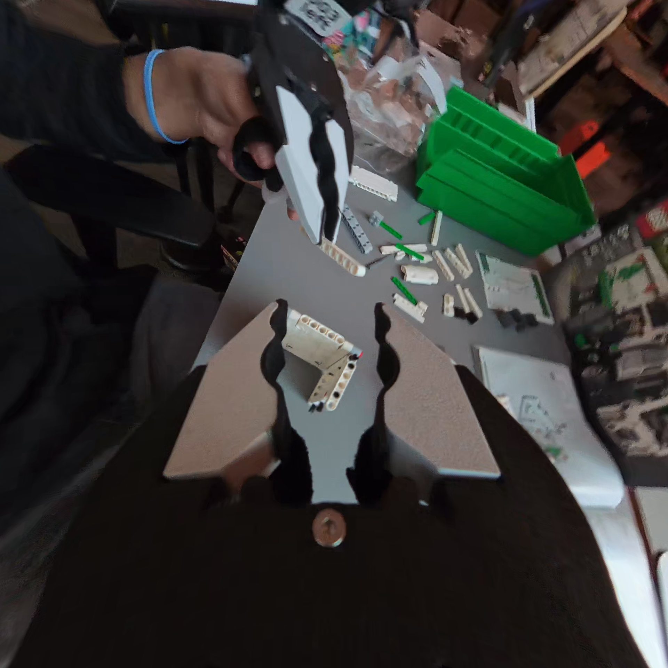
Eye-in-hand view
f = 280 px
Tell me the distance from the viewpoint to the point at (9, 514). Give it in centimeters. 24.1 centimetres
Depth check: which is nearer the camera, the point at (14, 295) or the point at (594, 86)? the point at (14, 295)
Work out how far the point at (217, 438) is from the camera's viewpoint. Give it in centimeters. 6.9 centimetres
